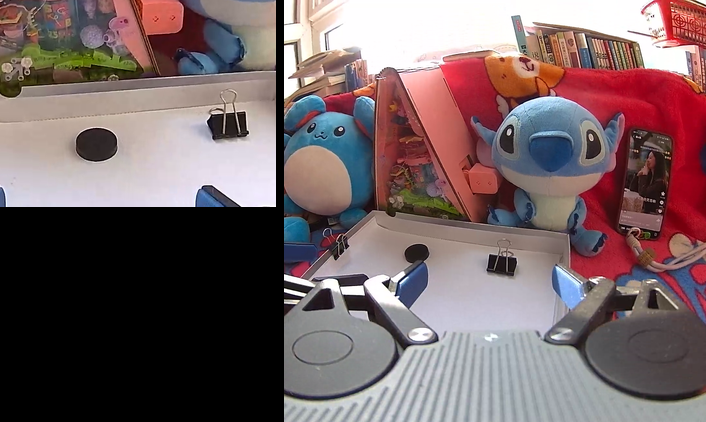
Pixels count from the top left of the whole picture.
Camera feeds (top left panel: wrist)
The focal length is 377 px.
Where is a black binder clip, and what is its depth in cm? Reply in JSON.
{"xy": [228, 122], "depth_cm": 31.7}
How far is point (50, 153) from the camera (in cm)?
29.8
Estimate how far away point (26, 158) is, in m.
0.291
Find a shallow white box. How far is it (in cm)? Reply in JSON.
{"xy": [115, 99], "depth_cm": 33.2}
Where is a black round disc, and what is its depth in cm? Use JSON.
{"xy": [96, 144], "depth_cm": 30.0}
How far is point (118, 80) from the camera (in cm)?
33.5
